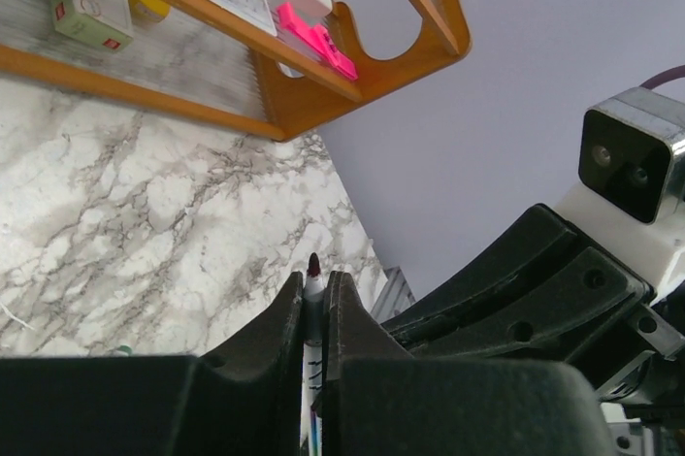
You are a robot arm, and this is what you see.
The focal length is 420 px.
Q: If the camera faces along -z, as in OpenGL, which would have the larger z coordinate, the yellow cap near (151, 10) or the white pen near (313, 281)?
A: The white pen
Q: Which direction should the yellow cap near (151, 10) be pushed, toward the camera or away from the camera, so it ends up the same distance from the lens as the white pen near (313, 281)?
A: Toward the camera
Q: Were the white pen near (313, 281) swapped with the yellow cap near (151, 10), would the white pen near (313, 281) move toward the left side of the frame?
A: Yes
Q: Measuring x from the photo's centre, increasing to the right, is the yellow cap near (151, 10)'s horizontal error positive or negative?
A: Negative
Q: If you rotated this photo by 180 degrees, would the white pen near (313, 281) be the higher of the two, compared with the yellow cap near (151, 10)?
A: Yes
